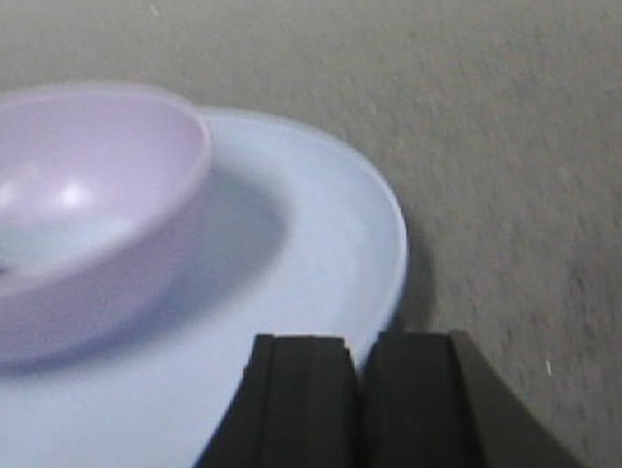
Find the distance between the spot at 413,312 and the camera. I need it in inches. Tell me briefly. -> The camera depth at the spot at 413,312 is 12.0 inches.
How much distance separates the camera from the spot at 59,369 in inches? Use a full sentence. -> The distance between the lens and the spot at 59,369 is 11.5 inches.
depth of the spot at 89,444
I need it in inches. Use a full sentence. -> The photo places the spot at 89,444 at a depth of 10.3 inches.
